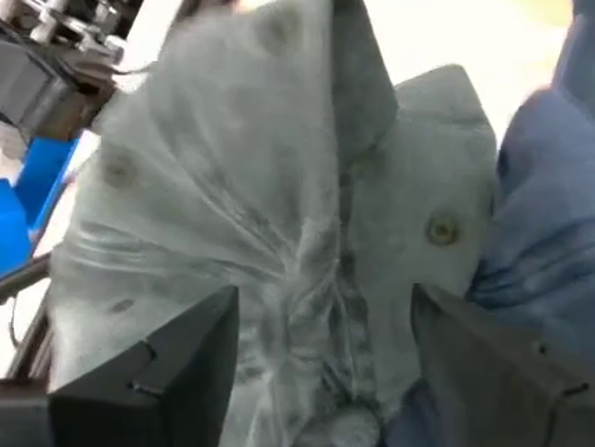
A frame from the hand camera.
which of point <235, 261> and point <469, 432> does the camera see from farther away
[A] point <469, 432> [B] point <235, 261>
[B] point <235, 261>
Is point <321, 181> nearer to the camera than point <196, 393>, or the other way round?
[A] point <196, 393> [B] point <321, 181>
[A] point <196, 393>
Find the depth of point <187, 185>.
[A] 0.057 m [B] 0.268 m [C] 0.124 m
[C] 0.124 m
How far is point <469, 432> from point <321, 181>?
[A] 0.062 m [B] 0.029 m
[A] 0.062 m
